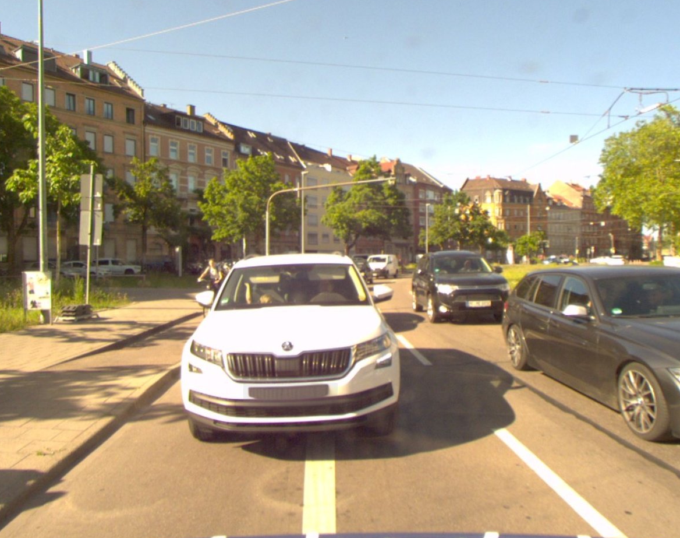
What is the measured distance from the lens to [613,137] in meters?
62.8

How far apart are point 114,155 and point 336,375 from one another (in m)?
54.7

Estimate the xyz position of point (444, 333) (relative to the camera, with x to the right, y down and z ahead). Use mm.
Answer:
(2243, 1380, 11545)

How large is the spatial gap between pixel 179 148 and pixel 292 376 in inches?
2353

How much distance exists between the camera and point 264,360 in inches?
158

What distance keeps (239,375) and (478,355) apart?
19.4 ft

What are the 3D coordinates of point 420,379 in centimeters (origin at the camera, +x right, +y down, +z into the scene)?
(110, 151, 737)

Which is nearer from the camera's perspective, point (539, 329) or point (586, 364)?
point (586, 364)

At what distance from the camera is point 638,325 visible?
20.1ft

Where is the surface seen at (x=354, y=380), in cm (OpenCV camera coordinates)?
(11, 88, 424)

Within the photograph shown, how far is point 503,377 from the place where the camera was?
7.44 meters

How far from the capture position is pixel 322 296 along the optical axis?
17.8 feet

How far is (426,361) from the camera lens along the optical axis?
8.67 metres

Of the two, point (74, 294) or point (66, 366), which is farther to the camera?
point (74, 294)

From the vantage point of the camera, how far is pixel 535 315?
6608mm

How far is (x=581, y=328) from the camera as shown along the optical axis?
610cm

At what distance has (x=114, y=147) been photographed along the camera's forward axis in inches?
2063

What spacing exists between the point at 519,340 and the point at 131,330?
29.8 feet

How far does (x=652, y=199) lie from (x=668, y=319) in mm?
57095

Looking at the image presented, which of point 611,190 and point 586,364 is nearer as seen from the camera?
point 586,364

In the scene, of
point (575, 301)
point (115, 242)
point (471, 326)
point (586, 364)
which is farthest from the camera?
point (115, 242)

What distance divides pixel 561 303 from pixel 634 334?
3.57 feet

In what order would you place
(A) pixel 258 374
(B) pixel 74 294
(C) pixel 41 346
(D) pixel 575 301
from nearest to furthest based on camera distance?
(A) pixel 258 374, (D) pixel 575 301, (C) pixel 41 346, (B) pixel 74 294
